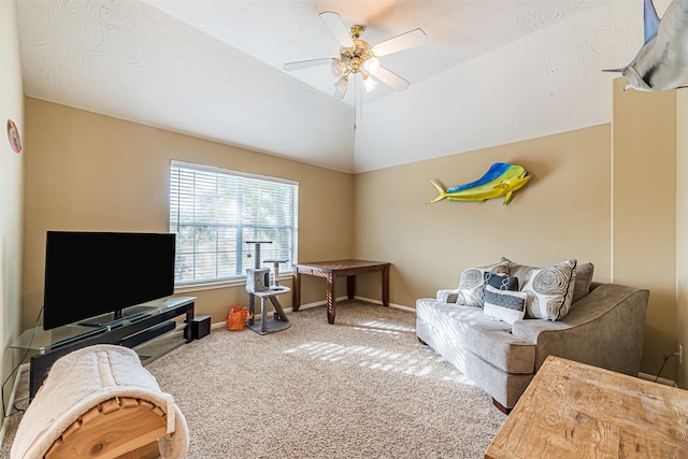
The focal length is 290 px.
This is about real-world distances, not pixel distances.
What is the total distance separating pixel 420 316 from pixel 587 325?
4.62 ft

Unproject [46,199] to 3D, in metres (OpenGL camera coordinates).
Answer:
(-2.62, 0.27, -2.58)

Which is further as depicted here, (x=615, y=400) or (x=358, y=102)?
(x=358, y=102)

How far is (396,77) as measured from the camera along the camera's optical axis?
7.98 feet

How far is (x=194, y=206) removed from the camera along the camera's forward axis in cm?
352

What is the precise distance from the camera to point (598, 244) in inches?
115

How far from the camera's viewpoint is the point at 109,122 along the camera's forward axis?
2896 mm

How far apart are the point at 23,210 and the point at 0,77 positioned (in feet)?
4.59

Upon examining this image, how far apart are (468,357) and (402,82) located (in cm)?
232

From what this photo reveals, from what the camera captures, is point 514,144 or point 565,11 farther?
point 514,144

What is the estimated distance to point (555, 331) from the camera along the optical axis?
1.95m

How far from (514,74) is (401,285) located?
3.06 meters

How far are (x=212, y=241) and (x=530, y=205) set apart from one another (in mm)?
3830

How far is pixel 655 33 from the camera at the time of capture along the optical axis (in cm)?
95

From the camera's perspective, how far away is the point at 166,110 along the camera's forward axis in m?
3.04

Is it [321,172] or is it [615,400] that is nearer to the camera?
[615,400]

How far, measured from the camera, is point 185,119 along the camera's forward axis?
323 centimetres

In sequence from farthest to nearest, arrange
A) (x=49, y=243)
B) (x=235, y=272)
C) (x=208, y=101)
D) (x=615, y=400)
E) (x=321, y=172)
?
(x=321, y=172) → (x=235, y=272) → (x=208, y=101) → (x=49, y=243) → (x=615, y=400)

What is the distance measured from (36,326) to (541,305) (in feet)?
13.0

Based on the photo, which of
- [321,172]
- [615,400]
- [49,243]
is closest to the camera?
[615,400]

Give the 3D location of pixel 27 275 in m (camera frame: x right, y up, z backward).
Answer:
(-2.70, -0.39, -2.49)

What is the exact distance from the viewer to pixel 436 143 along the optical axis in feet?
13.1

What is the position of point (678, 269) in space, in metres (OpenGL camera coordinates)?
(2.55, -0.30, -2.22)
